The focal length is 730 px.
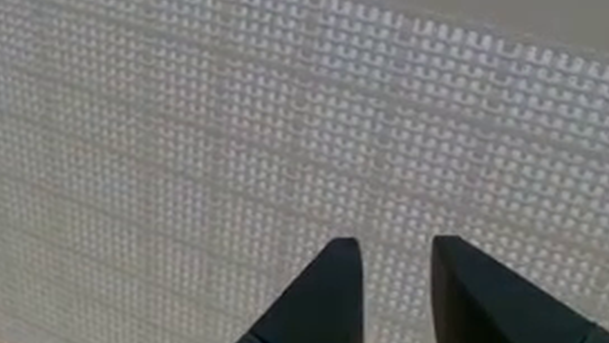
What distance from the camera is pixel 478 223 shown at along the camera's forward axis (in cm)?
18.5

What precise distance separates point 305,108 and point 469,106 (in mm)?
43

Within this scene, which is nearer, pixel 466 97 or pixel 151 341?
pixel 466 97

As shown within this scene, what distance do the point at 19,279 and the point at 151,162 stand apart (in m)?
0.091

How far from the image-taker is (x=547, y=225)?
17.8cm

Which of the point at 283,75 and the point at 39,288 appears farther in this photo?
the point at 39,288

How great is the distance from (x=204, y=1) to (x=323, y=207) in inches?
2.54

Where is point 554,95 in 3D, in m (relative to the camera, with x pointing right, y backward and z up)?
(0.057, -0.164, 0.018)

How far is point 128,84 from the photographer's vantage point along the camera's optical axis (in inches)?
8.37

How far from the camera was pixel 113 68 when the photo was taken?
8.37 inches

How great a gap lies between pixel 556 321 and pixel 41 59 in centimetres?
18.8

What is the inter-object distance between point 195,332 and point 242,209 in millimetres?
58

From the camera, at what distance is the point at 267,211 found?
8.35 inches

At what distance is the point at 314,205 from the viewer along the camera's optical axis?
0.204 meters

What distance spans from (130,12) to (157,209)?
63mm

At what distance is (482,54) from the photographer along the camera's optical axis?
0.166 m

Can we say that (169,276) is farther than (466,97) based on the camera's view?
Yes

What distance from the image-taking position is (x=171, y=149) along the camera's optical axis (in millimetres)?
217

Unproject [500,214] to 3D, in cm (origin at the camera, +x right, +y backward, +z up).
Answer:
(4.9, -18.2, -1.1)

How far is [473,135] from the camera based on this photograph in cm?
17.6

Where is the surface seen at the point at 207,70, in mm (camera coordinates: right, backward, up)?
(-27, -199, 28)
